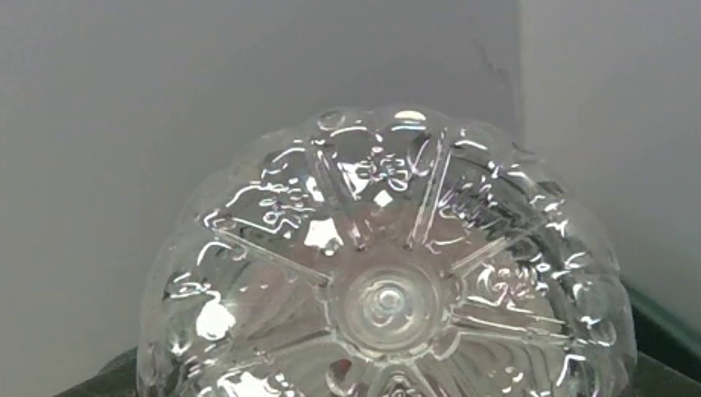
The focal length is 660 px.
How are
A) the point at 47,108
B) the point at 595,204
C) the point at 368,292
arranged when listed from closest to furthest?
the point at 368,292, the point at 47,108, the point at 595,204

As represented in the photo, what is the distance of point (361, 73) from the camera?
42.9cm

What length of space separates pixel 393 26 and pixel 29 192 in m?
0.237

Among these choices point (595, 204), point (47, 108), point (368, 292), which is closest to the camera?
point (368, 292)

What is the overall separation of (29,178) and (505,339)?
378mm

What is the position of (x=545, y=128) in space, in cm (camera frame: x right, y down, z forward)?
(14.1, -5.1, 46.7)

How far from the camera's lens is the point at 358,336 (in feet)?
0.259

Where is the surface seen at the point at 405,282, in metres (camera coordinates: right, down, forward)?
(0.007, 0.010, 0.082)

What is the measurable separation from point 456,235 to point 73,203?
1.228 feet

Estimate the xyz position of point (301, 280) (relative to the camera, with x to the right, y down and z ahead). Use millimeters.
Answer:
(-6, 10, 84)

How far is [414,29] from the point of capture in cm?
42.5

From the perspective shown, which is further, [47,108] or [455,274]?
[47,108]

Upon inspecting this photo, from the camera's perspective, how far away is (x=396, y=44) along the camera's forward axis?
42.6cm

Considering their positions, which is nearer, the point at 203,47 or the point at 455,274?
the point at 455,274

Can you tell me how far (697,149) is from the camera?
0.338m

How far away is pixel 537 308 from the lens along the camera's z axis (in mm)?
81

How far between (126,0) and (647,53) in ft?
0.929

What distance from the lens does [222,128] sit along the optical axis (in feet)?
1.378

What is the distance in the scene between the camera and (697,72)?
1.063 ft

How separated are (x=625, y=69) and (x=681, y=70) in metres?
0.044

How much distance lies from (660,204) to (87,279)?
0.363 m

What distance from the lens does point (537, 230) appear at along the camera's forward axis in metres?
0.087

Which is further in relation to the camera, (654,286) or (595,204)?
(595,204)
